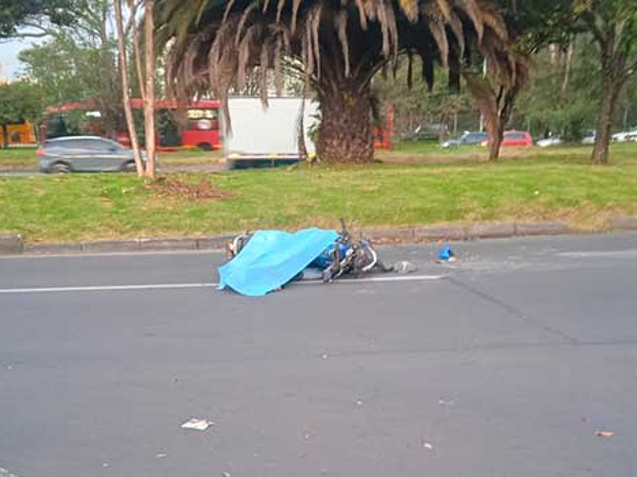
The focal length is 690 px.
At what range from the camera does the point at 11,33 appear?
29.6m

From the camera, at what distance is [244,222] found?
11.5 meters

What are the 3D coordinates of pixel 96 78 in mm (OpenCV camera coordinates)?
(-12249, -8826, 38075)

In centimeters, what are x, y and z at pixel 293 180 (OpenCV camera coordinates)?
(-50, -117, 1393)

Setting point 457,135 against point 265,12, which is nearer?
point 265,12

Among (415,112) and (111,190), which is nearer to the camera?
(111,190)

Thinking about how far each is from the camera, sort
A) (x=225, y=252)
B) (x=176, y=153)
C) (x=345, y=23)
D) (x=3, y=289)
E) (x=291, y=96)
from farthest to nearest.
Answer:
(x=176, y=153) > (x=291, y=96) > (x=345, y=23) > (x=225, y=252) > (x=3, y=289)

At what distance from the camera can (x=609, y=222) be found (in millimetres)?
11784

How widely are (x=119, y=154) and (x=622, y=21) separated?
55.1 feet

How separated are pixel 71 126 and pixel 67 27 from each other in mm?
5995

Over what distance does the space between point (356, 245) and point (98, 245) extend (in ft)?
15.4

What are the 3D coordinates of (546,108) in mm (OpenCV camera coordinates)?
(13855, -7921, 42019)

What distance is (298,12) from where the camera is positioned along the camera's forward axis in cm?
1585

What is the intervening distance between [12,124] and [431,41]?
4065 centimetres

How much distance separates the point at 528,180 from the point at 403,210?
9.97 ft

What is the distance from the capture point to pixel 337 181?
1366 centimetres

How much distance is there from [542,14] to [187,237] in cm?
1166

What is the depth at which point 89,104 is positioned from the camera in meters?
38.2

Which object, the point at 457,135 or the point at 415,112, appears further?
the point at 457,135

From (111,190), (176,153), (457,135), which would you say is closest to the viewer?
(111,190)

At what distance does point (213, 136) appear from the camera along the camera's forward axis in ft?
132

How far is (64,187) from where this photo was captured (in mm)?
13255

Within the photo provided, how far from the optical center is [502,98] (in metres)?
18.8
